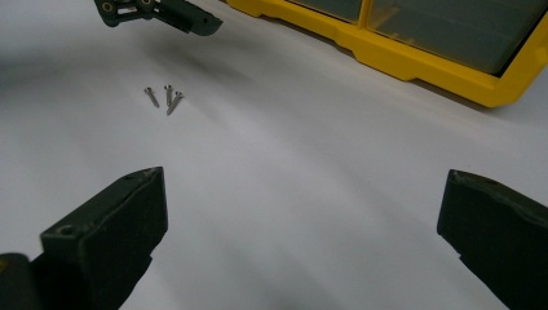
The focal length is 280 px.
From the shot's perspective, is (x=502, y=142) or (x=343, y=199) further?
(x=502, y=142)

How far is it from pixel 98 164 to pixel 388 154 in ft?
0.690

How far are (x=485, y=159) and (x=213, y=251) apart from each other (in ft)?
0.616

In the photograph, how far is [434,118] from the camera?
21.7cm

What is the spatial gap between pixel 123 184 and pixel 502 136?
0.791 feet

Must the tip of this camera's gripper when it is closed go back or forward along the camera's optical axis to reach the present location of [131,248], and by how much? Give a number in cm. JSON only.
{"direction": "back", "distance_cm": 4.4}

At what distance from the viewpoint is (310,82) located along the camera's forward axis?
253 millimetres

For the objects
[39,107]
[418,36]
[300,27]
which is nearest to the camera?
[418,36]

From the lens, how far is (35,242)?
170 millimetres

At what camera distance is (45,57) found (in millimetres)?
305

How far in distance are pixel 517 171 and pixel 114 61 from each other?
36.4 cm

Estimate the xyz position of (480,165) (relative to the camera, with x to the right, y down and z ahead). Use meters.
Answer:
(0.138, 0.008, 0.186)

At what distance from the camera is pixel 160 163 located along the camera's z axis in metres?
0.205

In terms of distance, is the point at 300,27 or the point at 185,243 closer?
the point at 185,243

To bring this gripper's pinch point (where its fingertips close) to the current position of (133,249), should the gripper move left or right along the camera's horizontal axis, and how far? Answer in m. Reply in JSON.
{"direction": "left", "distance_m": 0.043}

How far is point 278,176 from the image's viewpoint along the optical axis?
7.54 inches

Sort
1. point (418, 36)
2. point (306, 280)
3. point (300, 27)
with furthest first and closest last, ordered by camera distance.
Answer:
point (300, 27) > point (418, 36) > point (306, 280)

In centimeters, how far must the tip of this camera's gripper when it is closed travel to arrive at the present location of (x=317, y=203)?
7.1

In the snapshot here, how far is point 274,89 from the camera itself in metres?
0.249

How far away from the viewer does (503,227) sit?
2.71 inches

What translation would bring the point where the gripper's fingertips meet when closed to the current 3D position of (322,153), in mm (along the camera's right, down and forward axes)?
(26, -8, 89)

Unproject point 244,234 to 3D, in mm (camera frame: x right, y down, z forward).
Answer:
(-17, 47, 167)

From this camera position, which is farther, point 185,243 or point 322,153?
point 322,153

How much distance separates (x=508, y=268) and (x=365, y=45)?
22.5cm

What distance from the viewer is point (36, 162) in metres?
0.212

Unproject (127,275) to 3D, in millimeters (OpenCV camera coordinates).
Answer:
(-35, 29, 67)

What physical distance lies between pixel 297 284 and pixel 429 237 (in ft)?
0.261
